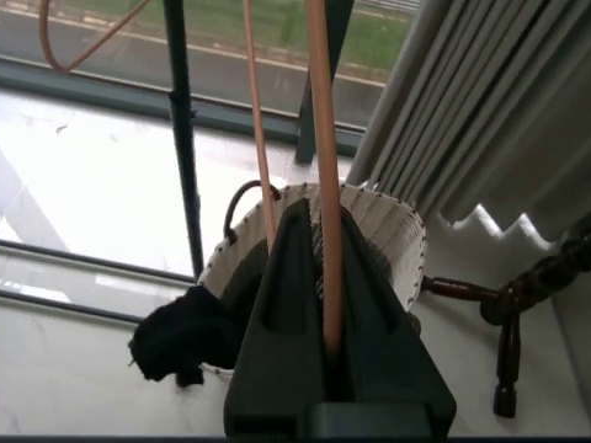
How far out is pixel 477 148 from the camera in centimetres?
108.9

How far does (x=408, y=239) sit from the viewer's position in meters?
0.857

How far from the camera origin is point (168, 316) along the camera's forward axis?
631 millimetres

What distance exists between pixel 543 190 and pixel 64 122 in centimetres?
159.2

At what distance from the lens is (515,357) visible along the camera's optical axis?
104.5cm

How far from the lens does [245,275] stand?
86.1cm

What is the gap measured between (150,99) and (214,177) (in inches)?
15.63

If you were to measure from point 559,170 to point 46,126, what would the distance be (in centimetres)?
165.3

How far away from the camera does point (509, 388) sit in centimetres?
103.6

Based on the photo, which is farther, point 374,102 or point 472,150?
point 374,102

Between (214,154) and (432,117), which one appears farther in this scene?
(214,154)

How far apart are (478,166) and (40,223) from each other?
1303mm

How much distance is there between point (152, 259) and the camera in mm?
1163

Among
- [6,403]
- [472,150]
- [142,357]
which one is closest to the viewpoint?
[142,357]

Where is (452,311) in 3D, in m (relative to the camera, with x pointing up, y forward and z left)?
(-0.271, 1.208, -0.471)

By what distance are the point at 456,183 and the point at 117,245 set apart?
1020 mm

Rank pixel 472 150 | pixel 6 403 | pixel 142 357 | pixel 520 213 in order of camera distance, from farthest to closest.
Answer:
pixel 520 213 > pixel 472 150 > pixel 6 403 > pixel 142 357

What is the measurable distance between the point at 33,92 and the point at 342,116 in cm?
114.4

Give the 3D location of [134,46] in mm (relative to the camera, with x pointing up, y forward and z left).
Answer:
(600, 1337, 548)

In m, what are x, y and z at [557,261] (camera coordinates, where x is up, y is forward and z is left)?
(-0.089, 0.895, -0.579)

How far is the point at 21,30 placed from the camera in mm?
1340

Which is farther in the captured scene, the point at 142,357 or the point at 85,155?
the point at 85,155

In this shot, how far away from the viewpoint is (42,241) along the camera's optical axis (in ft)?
3.733
